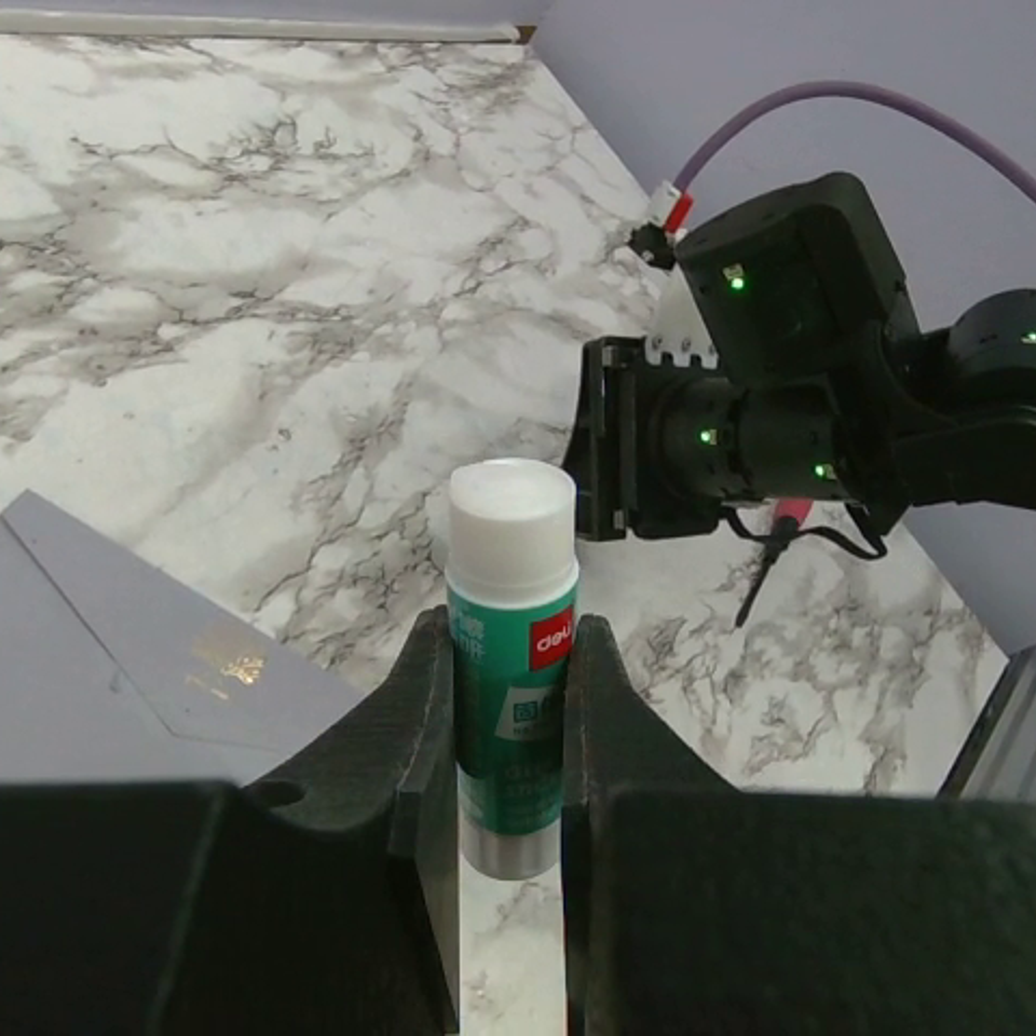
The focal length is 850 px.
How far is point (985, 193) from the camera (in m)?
0.633
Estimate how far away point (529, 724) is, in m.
0.130
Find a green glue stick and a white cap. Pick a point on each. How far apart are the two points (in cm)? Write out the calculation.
Green glue stick: pixel (514, 570), depth ~ 11.6 cm
White cap: pixel (508, 506), depth ~ 11.3 cm
Offset across the image ~ 0.9 cm
Depth offset = 11.6 - 11.3 = 0.3 cm
Straight-line distance = sqrt(offset across the image**2 + depth offset**2) = sqrt(0.9**2 + 0.3**2) = 0.9 cm
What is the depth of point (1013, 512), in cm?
71.4
